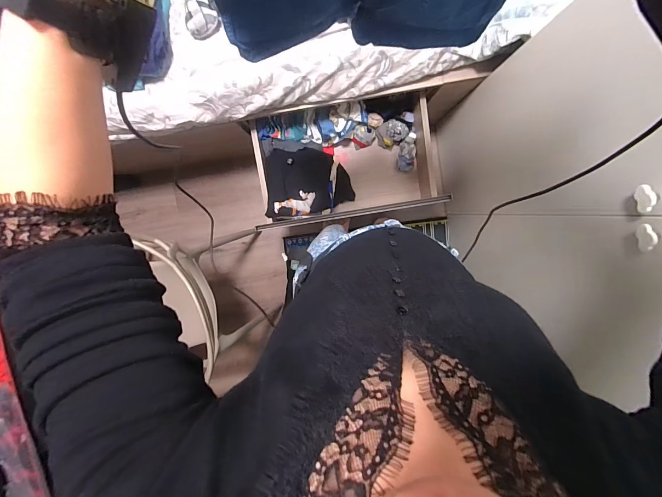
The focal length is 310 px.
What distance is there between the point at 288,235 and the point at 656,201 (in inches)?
51.54

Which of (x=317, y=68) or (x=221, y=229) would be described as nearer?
(x=317, y=68)

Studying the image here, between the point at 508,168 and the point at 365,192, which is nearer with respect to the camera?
the point at 508,168

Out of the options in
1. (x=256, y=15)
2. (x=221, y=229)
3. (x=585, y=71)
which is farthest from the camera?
(x=221, y=229)

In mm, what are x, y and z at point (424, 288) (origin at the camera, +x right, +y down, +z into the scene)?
(88, 37, 295)

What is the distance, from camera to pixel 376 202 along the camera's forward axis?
48.02 inches

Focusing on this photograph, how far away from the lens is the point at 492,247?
0.948 metres

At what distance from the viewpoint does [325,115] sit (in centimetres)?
108.5

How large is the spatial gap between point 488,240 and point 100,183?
969mm

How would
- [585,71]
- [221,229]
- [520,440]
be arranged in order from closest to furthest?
[520,440] < [585,71] < [221,229]

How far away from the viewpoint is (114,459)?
171mm

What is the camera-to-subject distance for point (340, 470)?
0.545 ft

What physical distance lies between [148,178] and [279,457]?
1641mm

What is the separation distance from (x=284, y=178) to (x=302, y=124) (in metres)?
0.207

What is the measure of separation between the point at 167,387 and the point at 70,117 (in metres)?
0.194

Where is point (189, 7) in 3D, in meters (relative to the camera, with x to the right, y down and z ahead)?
(-0.355, -0.602, 0.785)

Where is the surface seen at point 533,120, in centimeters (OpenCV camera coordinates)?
(53.4, -33.6, 82.7)

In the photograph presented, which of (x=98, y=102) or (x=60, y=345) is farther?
(x=98, y=102)

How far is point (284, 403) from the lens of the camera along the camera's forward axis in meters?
0.199

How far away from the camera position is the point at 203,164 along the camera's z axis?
5.242ft

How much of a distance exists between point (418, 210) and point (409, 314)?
4.287 feet

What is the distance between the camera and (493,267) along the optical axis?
96.4 cm

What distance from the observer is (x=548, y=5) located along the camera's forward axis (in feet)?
2.382
